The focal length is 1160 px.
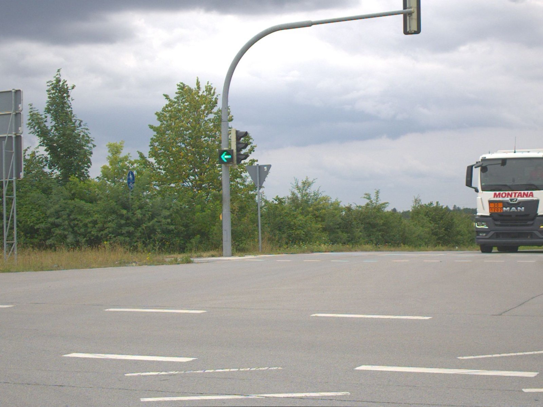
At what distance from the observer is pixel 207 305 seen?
15.7 metres

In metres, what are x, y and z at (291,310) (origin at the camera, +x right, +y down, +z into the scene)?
(0.25, 1.35, 14.67)

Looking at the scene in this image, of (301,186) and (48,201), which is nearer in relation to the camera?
(48,201)

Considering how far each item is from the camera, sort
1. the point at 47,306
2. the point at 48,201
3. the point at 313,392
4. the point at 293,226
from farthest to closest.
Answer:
1. the point at 293,226
2. the point at 48,201
3. the point at 47,306
4. the point at 313,392

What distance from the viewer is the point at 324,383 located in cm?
923

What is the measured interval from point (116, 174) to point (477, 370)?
26293 mm

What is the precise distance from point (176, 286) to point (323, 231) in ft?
71.3

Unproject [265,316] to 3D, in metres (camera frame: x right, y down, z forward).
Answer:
(-0.08, 1.37, 14.15)

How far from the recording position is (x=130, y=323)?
13.5 metres

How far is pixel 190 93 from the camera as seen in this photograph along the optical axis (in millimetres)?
36747

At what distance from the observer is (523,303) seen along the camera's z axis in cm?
1543

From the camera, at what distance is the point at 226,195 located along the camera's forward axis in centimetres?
3641

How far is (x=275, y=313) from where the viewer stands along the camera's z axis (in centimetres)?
1444

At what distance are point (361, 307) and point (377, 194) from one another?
37460 millimetres

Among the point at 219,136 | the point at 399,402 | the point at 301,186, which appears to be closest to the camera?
the point at 399,402

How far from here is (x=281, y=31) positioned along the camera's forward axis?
98.9 ft

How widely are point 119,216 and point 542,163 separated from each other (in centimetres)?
1294

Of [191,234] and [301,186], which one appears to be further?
[301,186]

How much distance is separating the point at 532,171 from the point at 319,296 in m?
20.4

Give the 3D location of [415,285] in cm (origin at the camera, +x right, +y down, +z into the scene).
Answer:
(228, 129, 1851)

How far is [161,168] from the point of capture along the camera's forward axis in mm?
37472

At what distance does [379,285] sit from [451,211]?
46.7m

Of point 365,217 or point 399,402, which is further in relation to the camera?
point 365,217
